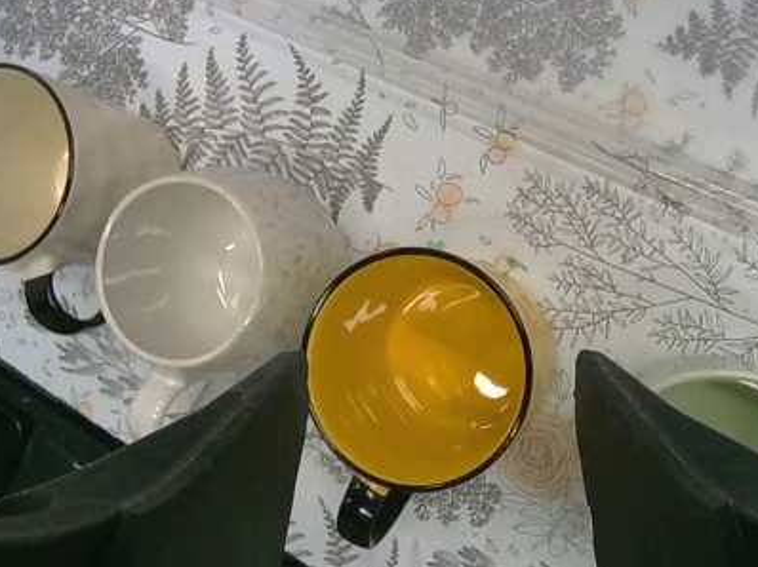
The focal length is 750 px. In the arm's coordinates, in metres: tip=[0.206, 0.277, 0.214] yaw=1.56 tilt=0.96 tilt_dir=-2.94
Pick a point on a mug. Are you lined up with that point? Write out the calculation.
Mug: at (23, 162)
Spot straight below the gripper: (537, 346)
Gap right in the picture ≈ -0.254 m
Gap up in the picture ≈ 0.084 m
Picture right, in the arm's axes = (cos(yaw), sin(yaw)) = (cos(1.56), sin(1.56)) = (0.011, 1.000)
Picture up, in the arm's axes = (-sin(yaw), cos(yaw)) = (-1.000, 0.011)
Move = gap right * picture right + gap up * picture up = -0.254 * (0.011, 1.000) + 0.084 * (-1.000, 0.011) = (-0.087, -0.253) m
Target = tip + move = (0.206, 0.277) + (-0.087, -0.253) = (0.119, 0.024) m
Length of the move = sqrt((-0.087)^2 + (-0.253)^2) = 0.268 m
Lined up (within 0.02 m)? 0.268 >= 0.02, so no
